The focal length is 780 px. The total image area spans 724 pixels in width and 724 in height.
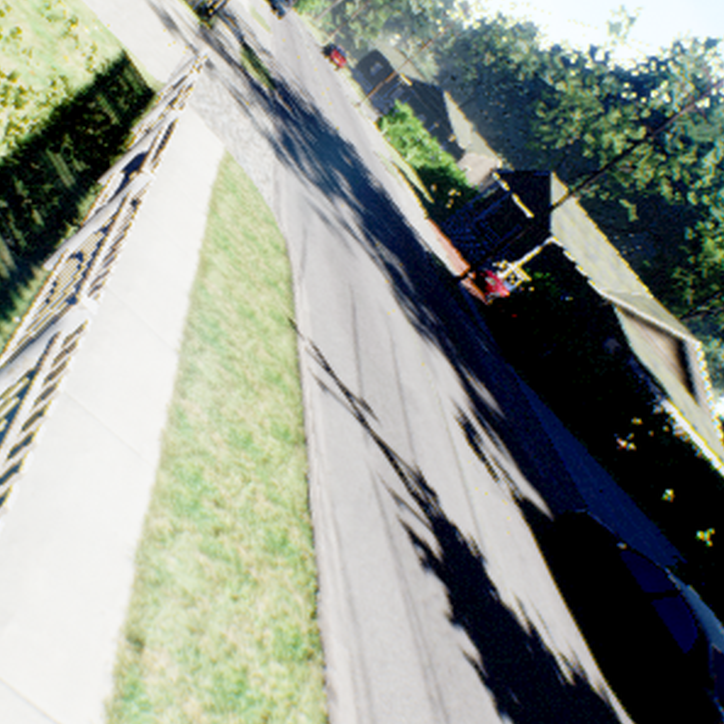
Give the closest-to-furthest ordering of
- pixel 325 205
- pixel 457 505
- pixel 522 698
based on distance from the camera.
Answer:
1. pixel 522 698
2. pixel 457 505
3. pixel 325 205

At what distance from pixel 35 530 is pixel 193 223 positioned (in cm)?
643

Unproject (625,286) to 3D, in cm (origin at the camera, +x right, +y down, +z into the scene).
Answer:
(1477, -480, 4778)

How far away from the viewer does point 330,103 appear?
1642 inches

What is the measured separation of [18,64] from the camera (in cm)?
874

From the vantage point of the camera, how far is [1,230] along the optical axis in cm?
627

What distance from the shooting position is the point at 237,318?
373 inches

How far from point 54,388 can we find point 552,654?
10.1 metres

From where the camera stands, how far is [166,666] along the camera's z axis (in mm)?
4912

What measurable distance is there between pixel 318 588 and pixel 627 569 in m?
9.60

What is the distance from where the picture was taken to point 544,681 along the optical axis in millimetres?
11060

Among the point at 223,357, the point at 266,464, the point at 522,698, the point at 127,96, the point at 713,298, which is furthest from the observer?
the point at 713,298

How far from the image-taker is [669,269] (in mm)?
78262

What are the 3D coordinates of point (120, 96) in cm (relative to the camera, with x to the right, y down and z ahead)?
(-376, -415, 1126)

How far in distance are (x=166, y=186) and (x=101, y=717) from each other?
24.7 ft

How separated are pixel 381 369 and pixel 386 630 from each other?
6.60 meters

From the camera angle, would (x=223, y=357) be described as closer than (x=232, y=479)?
No

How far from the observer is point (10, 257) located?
617cm

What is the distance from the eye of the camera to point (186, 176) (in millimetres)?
11322

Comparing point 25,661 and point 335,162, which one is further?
point 335,162

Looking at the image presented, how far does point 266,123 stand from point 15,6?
11.1 meters

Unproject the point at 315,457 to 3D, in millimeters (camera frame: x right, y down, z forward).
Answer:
(-595, 1024, 9222)

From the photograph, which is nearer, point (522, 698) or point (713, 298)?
point (522, 698)
